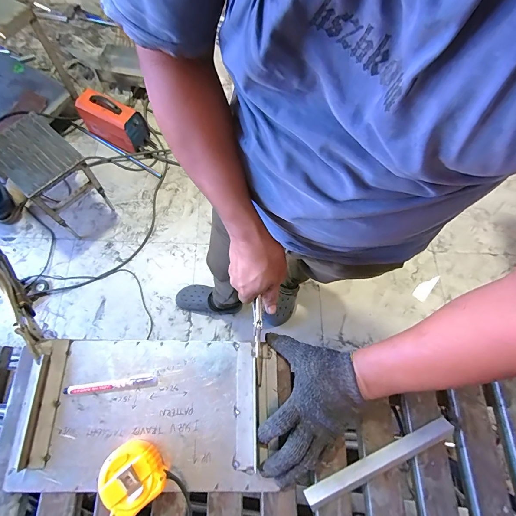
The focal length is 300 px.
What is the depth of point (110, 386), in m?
0.442
